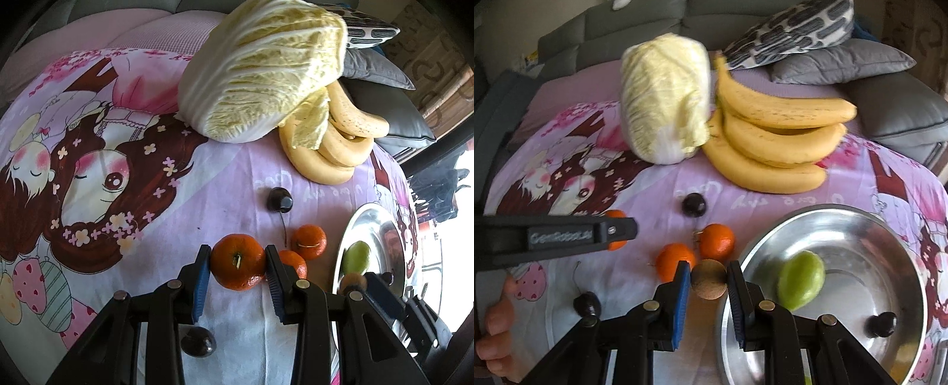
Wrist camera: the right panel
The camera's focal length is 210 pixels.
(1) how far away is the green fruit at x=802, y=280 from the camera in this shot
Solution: 15 cm
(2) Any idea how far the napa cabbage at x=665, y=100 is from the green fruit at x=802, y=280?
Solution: 20 cm
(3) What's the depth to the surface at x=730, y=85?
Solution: 21 cm
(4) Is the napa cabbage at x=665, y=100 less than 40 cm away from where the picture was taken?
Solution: yes
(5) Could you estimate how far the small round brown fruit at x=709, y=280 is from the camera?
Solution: 12 cm
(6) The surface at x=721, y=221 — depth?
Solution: 22 cm
